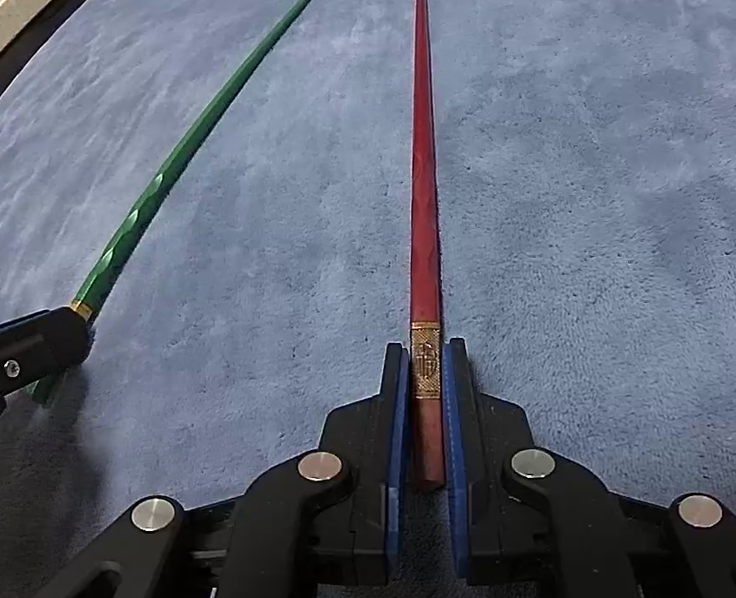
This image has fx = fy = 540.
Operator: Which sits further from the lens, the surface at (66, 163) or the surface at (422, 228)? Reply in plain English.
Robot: Farther: the surface at (66, 163)
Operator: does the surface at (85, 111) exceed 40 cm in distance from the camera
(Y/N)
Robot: N.
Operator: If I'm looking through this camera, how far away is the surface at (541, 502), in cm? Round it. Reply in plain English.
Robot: Its depth is about 7 cm.
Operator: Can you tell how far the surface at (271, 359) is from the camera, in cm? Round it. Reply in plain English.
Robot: Looks like 15 cm.
